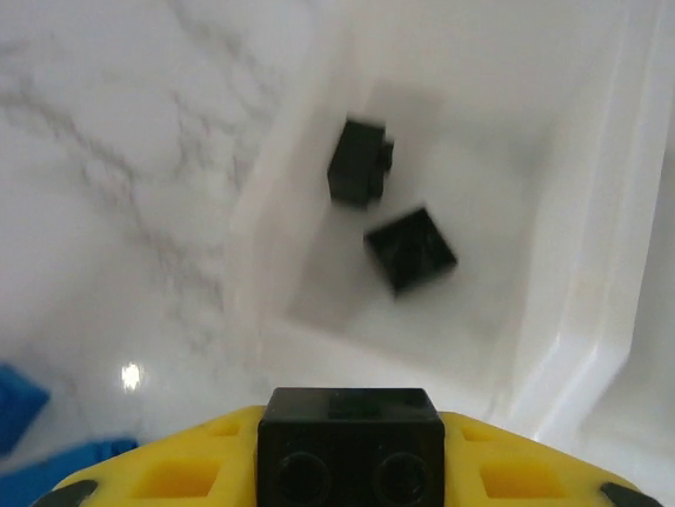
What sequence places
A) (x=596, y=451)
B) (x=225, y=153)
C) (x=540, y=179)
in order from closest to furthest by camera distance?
(x=596, y=451) → (x=540, y=179) → (x=225, y=153)

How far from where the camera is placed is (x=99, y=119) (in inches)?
10.55

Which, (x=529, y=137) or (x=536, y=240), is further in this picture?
(x=529, y=137)

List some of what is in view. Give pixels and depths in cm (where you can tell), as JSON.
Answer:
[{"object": "clear tray", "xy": [583, 325]}, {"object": "black lego", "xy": [351, 472], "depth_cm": 7.3}]

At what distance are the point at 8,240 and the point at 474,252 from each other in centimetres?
24.3

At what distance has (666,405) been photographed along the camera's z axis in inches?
7.81

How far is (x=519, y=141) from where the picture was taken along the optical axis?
0.24 meters

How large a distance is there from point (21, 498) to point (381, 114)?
237 mm

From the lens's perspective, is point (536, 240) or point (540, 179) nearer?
point (536, 240)

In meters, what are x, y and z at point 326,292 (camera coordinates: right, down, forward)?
(-0.005, 0.019, 0.226)

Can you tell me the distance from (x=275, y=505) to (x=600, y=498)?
47mm

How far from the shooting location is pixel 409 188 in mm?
239

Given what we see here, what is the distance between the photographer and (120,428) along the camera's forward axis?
0.702ft

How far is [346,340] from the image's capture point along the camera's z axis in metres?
0.22

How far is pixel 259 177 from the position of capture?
0.534 feet

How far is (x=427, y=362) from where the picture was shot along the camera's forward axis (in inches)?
8.39

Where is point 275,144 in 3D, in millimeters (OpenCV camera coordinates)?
(-22, -39, 166)

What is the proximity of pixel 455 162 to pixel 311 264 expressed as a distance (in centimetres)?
9.3
